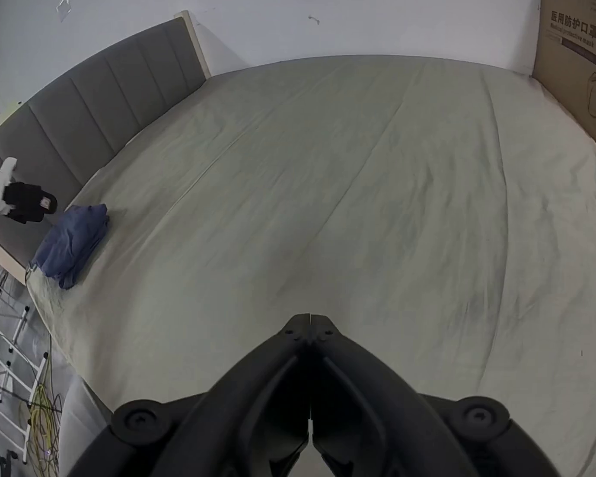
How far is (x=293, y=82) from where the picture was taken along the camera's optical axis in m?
0.648

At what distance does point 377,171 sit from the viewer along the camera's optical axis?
0.336 metres

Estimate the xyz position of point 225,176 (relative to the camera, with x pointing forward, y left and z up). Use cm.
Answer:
(40.6, 12.6, 10.6)

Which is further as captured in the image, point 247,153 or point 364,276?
point 247,153

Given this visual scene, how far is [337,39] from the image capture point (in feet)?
2.440

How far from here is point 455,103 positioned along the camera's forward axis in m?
0.421

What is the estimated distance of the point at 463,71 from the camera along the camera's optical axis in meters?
0.547

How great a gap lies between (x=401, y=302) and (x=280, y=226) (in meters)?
0.171

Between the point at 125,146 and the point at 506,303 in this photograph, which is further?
the point at 125,146

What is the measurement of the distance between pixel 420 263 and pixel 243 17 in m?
1.144

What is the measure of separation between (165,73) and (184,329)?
1008mm

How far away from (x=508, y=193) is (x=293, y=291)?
1.065ft

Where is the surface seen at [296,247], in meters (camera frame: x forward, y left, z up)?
(0.289, 0.002, -0.010)

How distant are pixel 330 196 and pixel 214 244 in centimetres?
16.9

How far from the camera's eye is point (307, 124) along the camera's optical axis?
459 millimetres

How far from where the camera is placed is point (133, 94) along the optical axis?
2.174ft

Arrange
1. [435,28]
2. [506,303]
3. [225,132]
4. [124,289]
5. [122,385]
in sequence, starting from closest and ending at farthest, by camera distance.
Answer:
[506,303] → [122,385] → [124,289] → [225,132] → [435,28]

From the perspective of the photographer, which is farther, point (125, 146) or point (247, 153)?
point (125, 146)

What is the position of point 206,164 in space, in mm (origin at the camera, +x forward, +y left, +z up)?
(447, 180, 143)

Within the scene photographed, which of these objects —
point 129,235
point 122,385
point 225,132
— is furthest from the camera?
point 225,132

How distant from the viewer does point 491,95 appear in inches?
16.85

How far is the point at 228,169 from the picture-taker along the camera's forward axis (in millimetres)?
417

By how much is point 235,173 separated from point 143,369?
327mm
